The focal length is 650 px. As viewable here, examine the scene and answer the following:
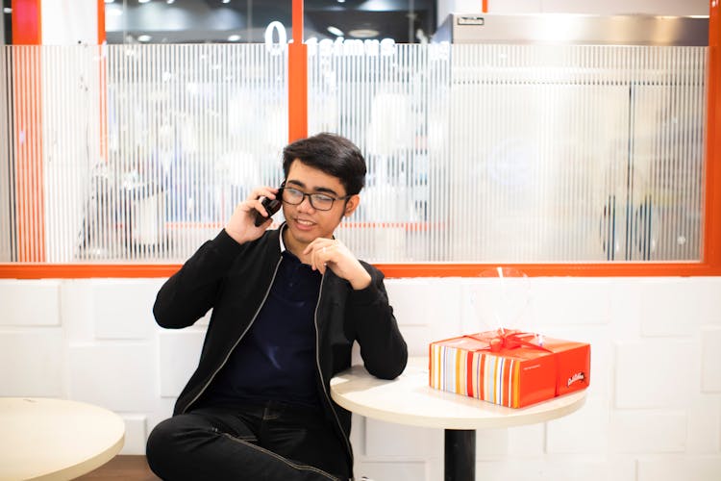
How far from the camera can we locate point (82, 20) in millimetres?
2678

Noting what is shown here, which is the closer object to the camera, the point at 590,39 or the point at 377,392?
the point at 377,392

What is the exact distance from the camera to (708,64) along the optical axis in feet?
7.05

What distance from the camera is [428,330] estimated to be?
2.09 metres

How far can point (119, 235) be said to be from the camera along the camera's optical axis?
6.94 feet

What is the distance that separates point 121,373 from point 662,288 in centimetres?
177

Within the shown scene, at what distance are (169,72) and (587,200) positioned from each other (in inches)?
56.1

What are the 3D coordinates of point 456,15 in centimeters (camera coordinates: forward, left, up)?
(213, -31, 73)

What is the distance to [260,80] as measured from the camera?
6.95 feet

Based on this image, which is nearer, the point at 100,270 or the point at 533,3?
the point at 100,270

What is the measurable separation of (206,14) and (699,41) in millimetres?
3222

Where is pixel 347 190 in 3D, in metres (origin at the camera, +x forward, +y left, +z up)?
(1.82, 0.04, 0.14)

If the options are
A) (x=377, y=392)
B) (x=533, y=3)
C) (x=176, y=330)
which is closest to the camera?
(x=377, y=392)

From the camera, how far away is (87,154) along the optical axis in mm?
2100

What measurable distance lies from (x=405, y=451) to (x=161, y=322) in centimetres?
88

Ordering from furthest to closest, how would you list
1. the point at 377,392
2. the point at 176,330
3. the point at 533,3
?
the point at 533,3
the point at 176,330
the point at 377,392

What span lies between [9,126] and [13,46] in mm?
252

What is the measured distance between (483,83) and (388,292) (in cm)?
75

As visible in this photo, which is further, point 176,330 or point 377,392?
point 176,330

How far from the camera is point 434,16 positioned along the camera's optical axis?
14.8ft

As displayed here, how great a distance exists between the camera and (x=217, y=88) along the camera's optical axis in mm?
2117

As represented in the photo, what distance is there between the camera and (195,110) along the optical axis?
2.12 m

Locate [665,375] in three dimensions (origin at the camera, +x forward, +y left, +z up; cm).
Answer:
(216, -101, -44)
